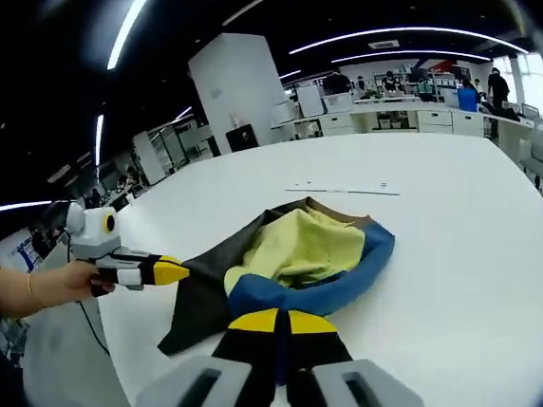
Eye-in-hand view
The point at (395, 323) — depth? 0.15 metres
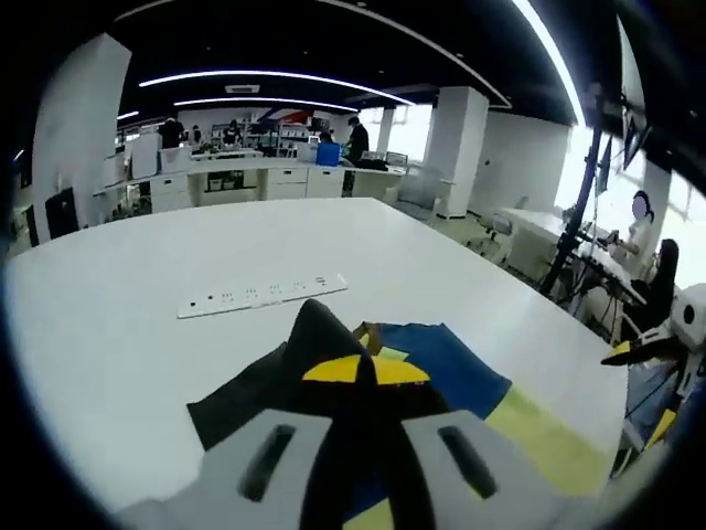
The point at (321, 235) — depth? 0.59 metres
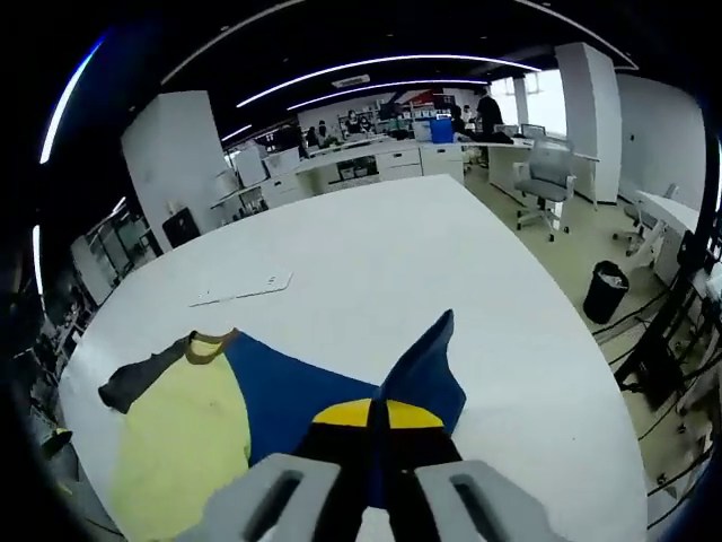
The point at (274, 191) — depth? 2.04 metres
